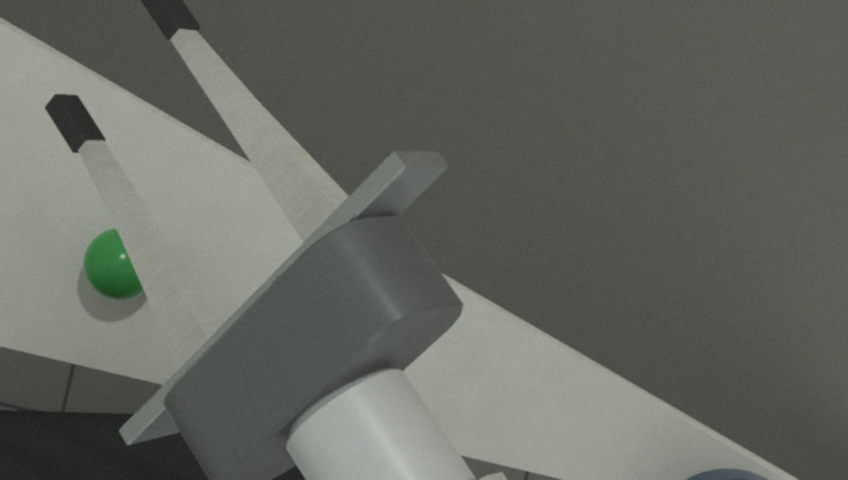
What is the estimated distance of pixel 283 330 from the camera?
386mm

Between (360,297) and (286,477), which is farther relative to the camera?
(286,477)

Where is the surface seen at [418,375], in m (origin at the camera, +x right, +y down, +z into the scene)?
(-0.003, 0.076, 0.782)

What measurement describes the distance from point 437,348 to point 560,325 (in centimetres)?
73.2

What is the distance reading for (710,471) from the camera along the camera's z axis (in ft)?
2.55

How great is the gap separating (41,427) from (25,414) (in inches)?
1.61

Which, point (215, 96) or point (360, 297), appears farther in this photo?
point (215, 96)

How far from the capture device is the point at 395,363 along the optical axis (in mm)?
404

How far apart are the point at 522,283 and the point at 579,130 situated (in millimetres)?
175

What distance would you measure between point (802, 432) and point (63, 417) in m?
0.96

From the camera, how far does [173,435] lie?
723mm

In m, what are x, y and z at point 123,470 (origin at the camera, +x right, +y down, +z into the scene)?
(-0.137, 0.105, 0.637)

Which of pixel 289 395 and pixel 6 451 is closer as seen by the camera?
pixel 289 395

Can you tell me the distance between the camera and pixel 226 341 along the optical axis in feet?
1.30

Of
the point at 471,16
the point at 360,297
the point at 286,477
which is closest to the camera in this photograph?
the point at 360,297

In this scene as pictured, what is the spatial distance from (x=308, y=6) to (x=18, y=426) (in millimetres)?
830

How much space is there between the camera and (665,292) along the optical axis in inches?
58.99

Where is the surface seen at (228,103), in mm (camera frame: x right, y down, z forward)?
(-58, -41, 415)

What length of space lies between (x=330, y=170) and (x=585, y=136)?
0.902 ft

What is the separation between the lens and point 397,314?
1.221 feet

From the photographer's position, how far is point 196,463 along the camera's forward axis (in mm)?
656

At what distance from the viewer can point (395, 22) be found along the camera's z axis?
4.869 feet

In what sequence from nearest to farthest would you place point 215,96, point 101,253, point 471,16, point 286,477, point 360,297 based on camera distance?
point 360,297 → point 215,96 → point 286,477 → point 101,253 → point 471,16
